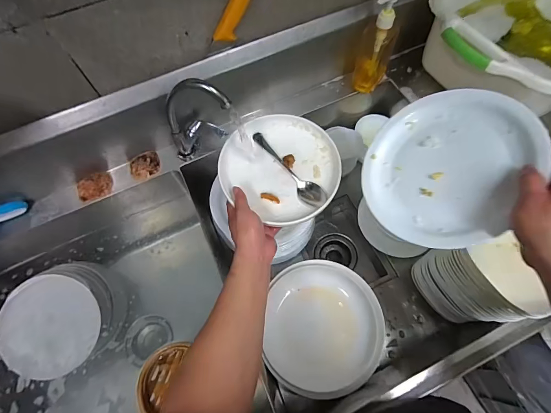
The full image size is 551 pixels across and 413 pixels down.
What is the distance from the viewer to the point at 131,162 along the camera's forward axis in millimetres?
700

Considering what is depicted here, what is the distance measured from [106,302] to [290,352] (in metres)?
0.433

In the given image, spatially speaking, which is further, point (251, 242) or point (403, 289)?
point (403, 289)

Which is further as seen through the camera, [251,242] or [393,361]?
[393,361]

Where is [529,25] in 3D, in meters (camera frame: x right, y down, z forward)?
(0.526, -0.376, 0.647)

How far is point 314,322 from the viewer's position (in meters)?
0.660

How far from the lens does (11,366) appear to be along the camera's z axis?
0.684 meters

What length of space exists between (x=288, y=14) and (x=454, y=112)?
0.352 meters

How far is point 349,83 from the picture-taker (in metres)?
0.754

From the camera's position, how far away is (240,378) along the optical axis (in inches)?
15.42

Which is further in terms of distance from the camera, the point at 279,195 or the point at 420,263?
the point at 420,263

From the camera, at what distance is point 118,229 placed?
78.6 centimetres

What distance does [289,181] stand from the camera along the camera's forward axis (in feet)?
2.005

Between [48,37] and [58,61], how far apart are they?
41 mm

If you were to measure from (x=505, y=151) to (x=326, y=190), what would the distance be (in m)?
0.284

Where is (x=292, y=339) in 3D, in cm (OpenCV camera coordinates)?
(3.3, 26.3, 65.1)

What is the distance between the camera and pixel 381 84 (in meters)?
0.782

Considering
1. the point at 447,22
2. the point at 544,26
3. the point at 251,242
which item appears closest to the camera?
the point at 251,242

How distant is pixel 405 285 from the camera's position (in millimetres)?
777

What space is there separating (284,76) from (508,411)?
4.298 ft

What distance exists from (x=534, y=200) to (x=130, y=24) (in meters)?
0.603

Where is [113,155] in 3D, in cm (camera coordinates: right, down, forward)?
(-34.6, -10.9, 68.2)

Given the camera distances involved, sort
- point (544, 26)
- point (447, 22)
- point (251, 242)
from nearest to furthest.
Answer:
point (251, 242) < point (447, 22) < point (544, 26)
